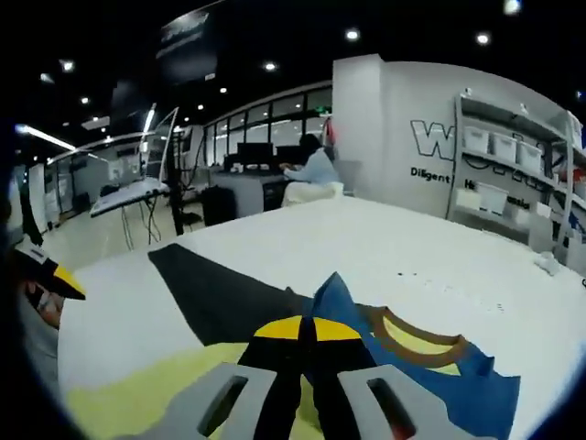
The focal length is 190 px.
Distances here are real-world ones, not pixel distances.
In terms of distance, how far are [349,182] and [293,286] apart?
6.471ft

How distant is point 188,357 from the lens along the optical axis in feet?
0.480

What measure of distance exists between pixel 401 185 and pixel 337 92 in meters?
1.548

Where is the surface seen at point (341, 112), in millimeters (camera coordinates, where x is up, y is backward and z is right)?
(1568, -2218, 512)

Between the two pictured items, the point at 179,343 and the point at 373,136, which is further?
the point at 373,136

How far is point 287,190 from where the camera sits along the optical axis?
203.0 centimetres

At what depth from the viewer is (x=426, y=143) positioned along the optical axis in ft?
6.123

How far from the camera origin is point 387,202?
2.366 m

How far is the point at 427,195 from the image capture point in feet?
6.678

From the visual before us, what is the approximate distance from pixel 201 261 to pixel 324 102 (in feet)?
12.062

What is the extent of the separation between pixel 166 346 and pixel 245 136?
530.9 centimetres

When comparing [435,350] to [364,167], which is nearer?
[435,350]

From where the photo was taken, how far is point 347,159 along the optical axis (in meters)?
2.372

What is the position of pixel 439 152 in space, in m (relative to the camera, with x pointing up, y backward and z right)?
(0.934, -1.796, 1.642)

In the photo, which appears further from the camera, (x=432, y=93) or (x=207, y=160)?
(x=207, y=160)

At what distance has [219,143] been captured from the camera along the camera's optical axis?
533.5cm

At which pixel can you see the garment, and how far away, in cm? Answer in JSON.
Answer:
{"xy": [439, 367], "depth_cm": 13.3}

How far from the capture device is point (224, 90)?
3509mm
